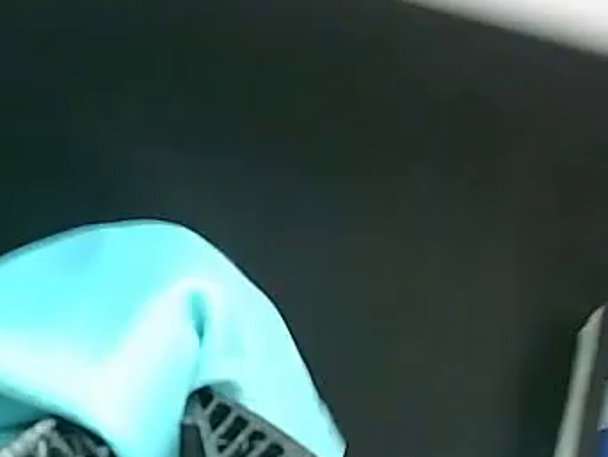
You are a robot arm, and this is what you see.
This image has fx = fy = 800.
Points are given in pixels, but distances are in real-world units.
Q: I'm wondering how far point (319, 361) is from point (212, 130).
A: 117 mm
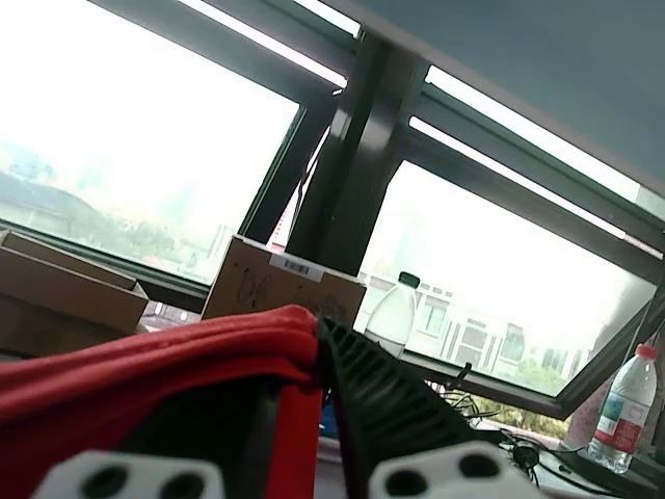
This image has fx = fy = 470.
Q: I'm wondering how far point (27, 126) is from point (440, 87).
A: 709 mm
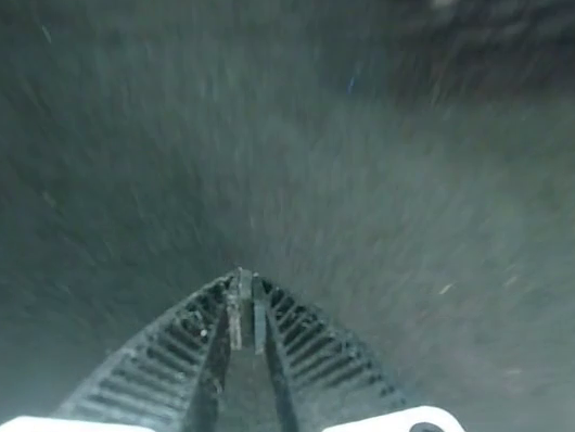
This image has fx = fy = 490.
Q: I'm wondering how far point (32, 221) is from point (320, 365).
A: 108 mm
